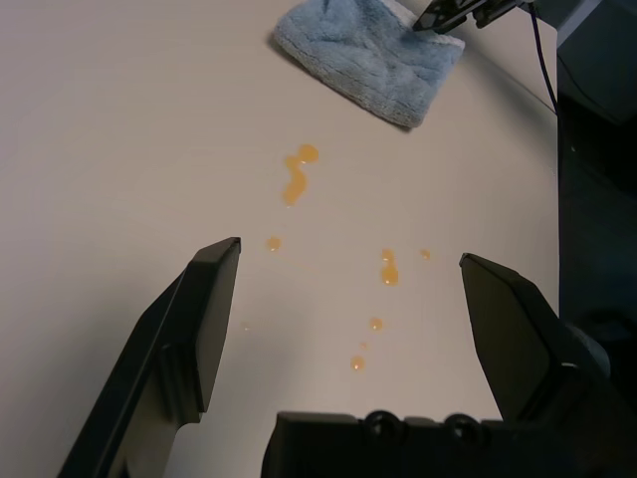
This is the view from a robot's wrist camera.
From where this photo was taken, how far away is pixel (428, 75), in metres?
Its depth is about 0.348 m.
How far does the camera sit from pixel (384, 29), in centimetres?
35.6 cm from the camera.
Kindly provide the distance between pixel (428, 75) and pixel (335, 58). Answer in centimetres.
8.5 cm
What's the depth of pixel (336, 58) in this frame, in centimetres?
33.2 cm, roughly.
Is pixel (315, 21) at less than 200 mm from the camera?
No
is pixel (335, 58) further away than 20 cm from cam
Yes
